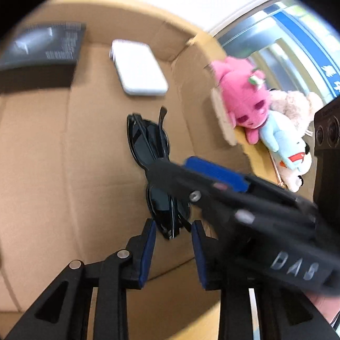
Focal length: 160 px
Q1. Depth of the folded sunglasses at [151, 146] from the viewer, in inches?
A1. It's about 6.7 in away.

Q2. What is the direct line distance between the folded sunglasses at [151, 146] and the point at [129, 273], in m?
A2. It comes to 0.131 m.

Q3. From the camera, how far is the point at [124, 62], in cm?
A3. It's about 16.6 cm away.

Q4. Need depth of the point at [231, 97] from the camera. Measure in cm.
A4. 28.1 cm from the camera.

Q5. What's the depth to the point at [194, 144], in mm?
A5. Maybe 228 mm.

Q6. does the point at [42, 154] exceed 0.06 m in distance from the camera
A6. yes

